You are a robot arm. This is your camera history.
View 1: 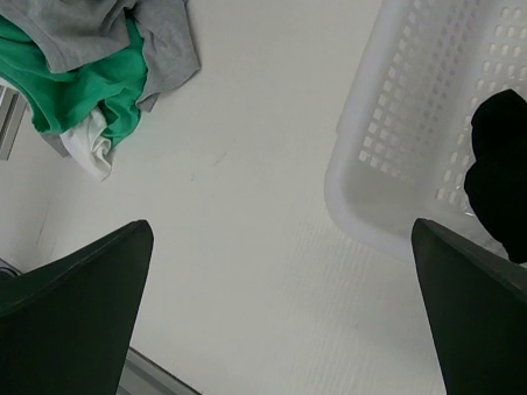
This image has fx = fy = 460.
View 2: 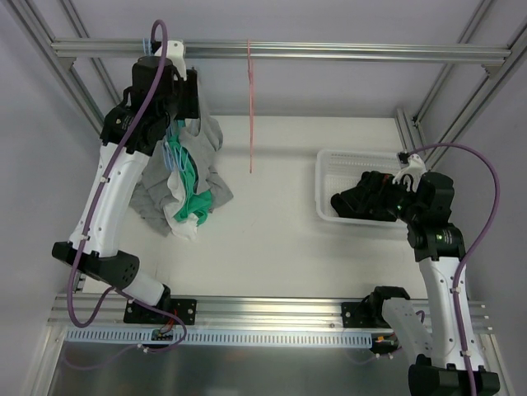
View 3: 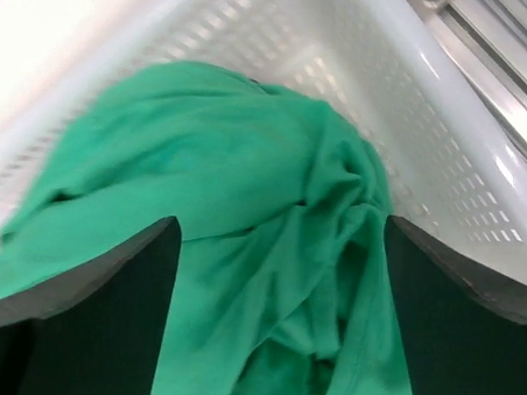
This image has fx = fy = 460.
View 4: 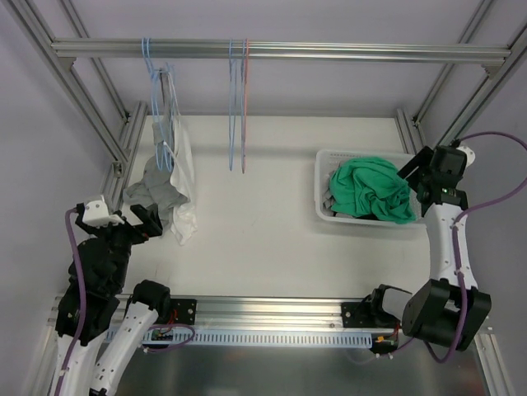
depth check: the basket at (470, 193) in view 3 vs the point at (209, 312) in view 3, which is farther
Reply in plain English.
That would be the basket at (470, 193) in view 3.
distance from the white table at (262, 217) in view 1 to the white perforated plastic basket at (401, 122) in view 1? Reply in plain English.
Estimated: 18.1cm.
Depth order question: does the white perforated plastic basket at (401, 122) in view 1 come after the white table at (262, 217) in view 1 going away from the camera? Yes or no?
No.
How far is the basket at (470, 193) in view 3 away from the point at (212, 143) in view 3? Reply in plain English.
About 14.1cm.
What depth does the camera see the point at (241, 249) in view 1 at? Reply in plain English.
That's 46.4cm.
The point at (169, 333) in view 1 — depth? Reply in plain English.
About 49.7cm.
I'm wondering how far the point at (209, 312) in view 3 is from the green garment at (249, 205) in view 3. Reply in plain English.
Just about 4.9cm.
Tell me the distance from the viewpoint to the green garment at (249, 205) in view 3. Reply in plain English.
20.6cm or so.
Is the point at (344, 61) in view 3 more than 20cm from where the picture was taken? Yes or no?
Yes.
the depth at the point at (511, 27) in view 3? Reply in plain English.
The depth is 26.8cm.
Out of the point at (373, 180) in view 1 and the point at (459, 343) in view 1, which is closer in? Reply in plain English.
The point at (459, 343) in view 1 is closer to the camera.
